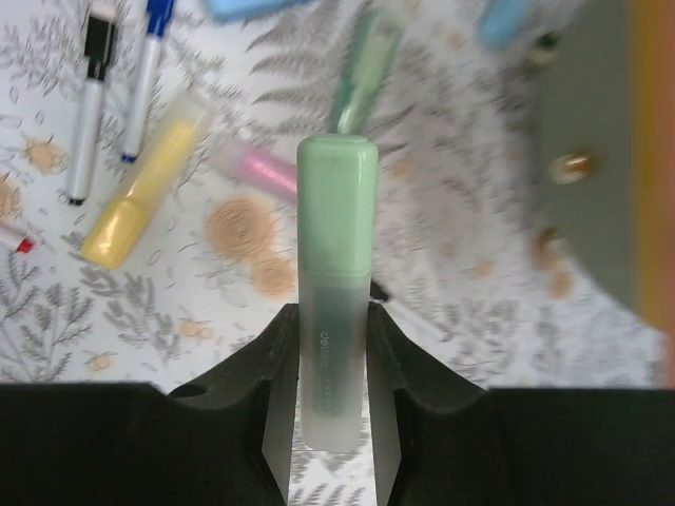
(1) What's the depth of the yellow highlighter at pixel (151, 178) in this frame?
A. 10 inches
B. 32 inches
C. 5 inches
D. 17 inches
Solution: A.
(2) Does a 1.7 inches opening suffice to grasp the green highlighter at pixel (335, 163) across its width?
A. No
B. Yes
Solution: B.
(3) How far is the blue cap at pixel (158, 20) from the pink highlighter at pixel (237, 158)?
A. 2 inches
B. 3 inches
Solution: B.
